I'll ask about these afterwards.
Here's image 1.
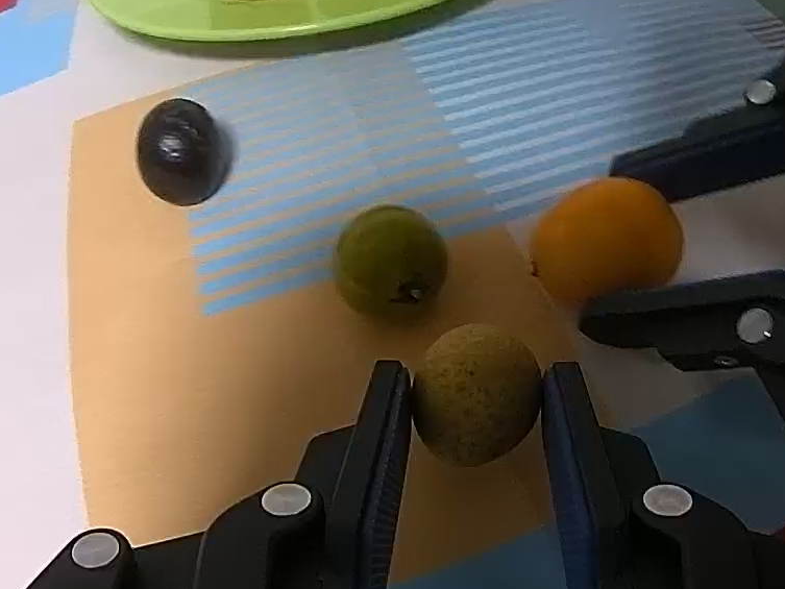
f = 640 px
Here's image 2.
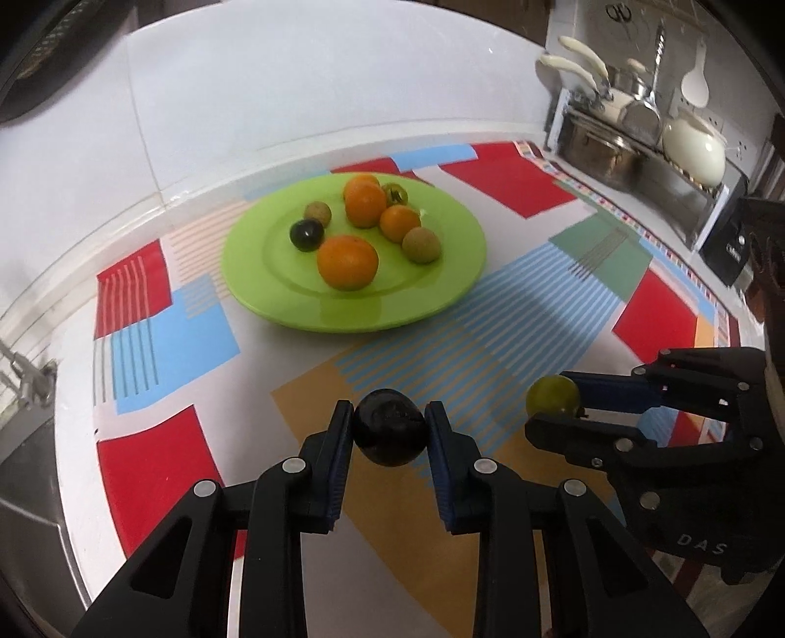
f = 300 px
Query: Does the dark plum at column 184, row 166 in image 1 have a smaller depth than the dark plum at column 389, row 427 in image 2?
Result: No.
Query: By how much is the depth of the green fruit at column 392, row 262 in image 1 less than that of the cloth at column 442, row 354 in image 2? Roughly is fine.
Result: 4 cm.
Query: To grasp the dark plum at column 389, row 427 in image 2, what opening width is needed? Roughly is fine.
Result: 3 cm.
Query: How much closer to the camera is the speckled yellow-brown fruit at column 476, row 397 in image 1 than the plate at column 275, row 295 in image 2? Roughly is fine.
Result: 8 cm.
